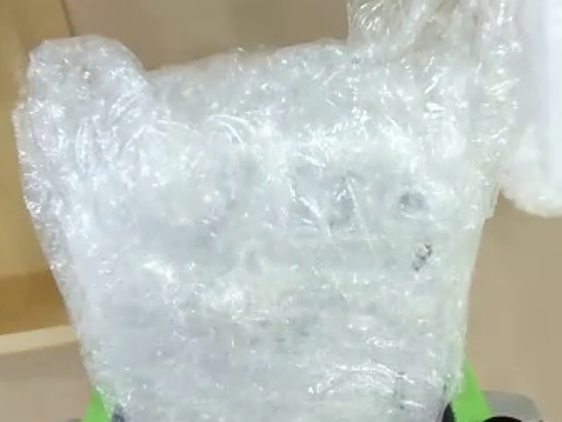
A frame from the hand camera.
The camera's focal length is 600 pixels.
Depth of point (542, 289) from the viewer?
17.2 in

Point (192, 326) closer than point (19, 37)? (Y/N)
Y

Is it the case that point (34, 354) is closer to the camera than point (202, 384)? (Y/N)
N

